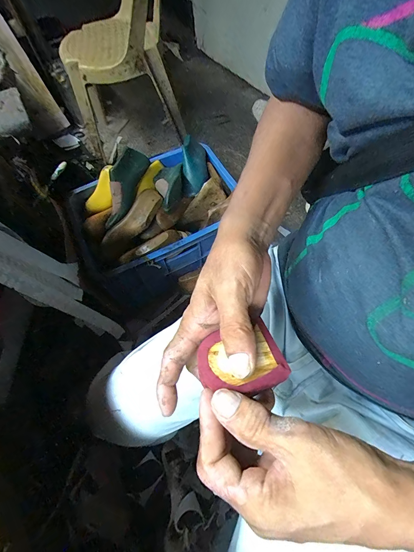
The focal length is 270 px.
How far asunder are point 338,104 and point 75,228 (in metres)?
0.809

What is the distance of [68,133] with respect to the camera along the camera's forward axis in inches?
53.78

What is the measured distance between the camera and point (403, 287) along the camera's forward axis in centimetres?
21.3

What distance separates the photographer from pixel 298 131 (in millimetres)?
308

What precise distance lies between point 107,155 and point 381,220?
1465 millimetres

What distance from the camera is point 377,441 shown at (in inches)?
11.00

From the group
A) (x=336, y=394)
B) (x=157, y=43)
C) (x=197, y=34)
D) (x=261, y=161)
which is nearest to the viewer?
(x=261, y=161)

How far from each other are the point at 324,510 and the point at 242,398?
0.237ft

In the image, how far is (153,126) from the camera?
1.376 m

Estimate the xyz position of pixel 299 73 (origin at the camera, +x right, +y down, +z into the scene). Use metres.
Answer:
(0.093, -0.204, 0.272)

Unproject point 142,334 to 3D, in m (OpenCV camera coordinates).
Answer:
(-0.213, 0.192, 0.902)

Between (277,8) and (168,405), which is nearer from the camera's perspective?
(168,405)

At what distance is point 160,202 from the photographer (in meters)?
0.824

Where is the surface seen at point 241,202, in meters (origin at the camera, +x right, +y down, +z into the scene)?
(0.033, -0.072, 0.267)

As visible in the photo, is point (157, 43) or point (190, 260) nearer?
point (190, 260)

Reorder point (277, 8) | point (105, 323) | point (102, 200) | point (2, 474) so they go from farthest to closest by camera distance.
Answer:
point (277, 8) > point (102, 200) > point (2, 474) > point (105, 323)

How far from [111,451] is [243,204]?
2.748 feet

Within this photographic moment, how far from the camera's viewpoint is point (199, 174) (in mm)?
902

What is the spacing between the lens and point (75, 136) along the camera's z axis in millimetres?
1379

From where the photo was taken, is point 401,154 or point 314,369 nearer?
point 401,154

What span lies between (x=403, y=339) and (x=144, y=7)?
3.947 feet

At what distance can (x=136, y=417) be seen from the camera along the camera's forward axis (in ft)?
1.049

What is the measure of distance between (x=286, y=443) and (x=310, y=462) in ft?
0.052
